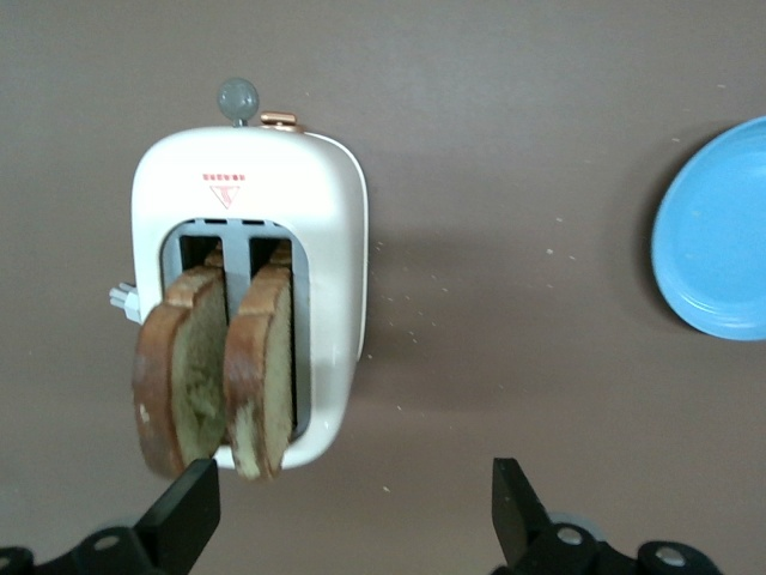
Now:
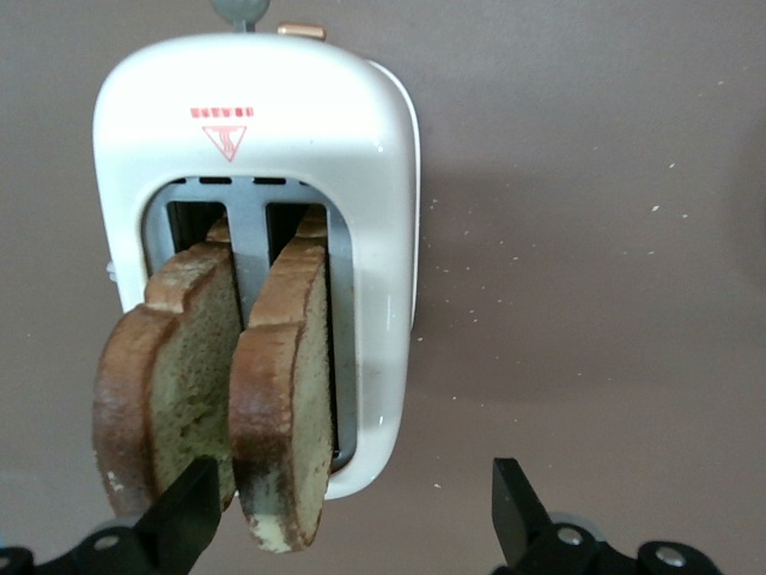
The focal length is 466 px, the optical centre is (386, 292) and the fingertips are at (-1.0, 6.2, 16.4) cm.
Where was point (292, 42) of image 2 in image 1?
[272, 135]
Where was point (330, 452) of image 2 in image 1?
[290, 423]
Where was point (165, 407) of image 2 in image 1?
[179, 367]
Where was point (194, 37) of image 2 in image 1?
[204, 129]
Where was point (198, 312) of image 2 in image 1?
[201, 308]
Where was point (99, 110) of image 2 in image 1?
[139, 174]
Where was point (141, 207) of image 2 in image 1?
[162, 238]
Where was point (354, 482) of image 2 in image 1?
[307, 451]
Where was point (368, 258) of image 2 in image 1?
[320, 277]
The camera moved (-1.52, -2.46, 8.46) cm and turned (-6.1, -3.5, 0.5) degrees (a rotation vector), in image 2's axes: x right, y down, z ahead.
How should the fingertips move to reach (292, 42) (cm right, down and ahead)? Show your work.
In image 1: (272, 135)
Lens distortion: small
Corrected for the turn = (272, 135) rotated by (6.1, 3.5, -0.5) degrees = (296, 81)
Shift in y = 81 − 42 = 39 px
Pixels from centre = 81 − 292 = -211 px
Depth = (focal length × move down − pixels from centre × move ahead) / shift = (466 × (-2.46) − (-211) × 8.46) / 39 = (-1146.36 − (-1785.06)) / 39 = 638.7 / 39 = 16.4 cm
Right of the camera = (x − centre x) × depth / focal length = (292 − 386) × 16.4 / 466 = -3.3 cm
Down from the camera = (y − centre y) × depth / focal length = (42 − 292) × 16.4 / 466 = -8.8 cm
Offset = (right, down, depth) − fingertips = (-3.3, -8.8, 16.4) − (-1.0, 6.2, 16.4) = (-2.3, -15.0, 0.0) cm
Is that point where the fingertips would close? no
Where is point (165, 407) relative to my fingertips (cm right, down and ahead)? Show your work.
In image 1: (179, 367)
Lens distortion: small
Corrected for the turn = (179, 367) rotated by (6.1, 3.5, -0.5) degrees = (215, 317)
Shift in y = 317 − 407 = -90 px
Pixels from centre = 317 − 292 = 25 px
Depth = (focal length × move down − pixels from centre × move ahead) / shift = (466 × (-2.46) − 25 × 8.46) / (-90) = (-1146.36 − 211.5) / (-90) = -1357.86 / (-90) = 15.1 cm
Right of the camera = (x − centre x) × depth / focal length = (165 − 386) × 15.1 / 466 = -7.2 cm
Down from the camera = (y − centre y) × depth / focal length = (407 − 292) × 15.1 / 466 = 3.7 cm
Offset = (right, down, depth) − fingertips = (-7.2, 3.7, 15.1) − (-1.0, 6.2, 16.4) = (-6.2, -2.5, -1.3) cm
Is that point where the fingertips would close? no
